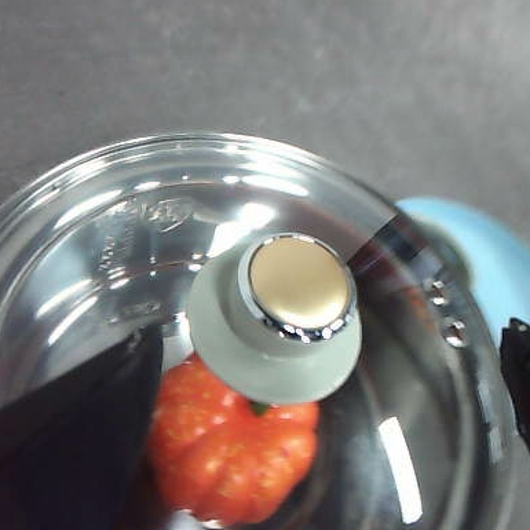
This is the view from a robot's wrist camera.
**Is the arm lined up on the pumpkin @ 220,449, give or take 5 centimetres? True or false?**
False

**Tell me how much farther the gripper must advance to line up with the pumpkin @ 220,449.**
Estimated 0.100 metres.

